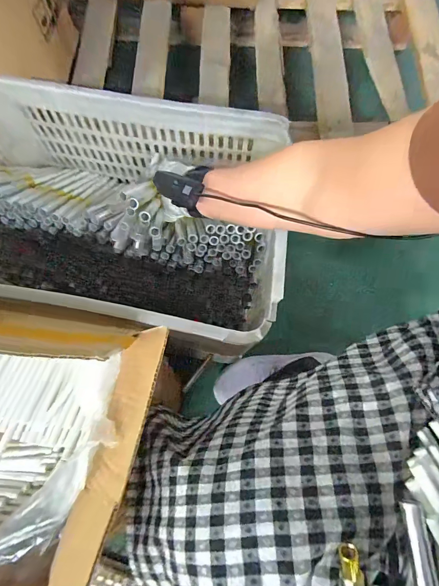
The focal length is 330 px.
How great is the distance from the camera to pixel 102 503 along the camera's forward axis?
0.276 meters

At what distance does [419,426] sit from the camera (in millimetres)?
282

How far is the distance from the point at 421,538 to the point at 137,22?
1.110 m

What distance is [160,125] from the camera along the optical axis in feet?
1.766

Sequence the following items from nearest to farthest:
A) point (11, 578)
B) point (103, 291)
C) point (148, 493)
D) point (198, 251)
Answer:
point (148, 493), point (11, 578), point (198, 251), point (103, 291)

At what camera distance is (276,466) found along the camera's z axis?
25.9 centimetres

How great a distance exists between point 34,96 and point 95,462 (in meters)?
0.550

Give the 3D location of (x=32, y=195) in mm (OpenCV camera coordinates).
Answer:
(-301, -156, 526)

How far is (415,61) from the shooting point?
911 mm

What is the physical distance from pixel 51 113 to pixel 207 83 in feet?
1.147

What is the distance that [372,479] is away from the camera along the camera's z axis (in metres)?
0.250

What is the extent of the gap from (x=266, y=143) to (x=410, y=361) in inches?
16.06

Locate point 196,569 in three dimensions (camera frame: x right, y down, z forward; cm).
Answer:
(-1.6, 19.7, 23.2)

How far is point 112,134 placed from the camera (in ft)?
1.869

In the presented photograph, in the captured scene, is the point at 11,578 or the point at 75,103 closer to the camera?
the point at 11,578

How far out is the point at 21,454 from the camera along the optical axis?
41.4cm

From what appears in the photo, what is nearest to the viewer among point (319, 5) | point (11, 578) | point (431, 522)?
point (431, 522)

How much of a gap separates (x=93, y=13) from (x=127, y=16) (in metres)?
0.081

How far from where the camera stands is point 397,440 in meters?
0.265

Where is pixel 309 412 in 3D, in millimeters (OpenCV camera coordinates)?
(80, 107, 292)

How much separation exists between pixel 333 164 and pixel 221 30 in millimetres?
702

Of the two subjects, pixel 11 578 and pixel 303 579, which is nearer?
pixel 303 579
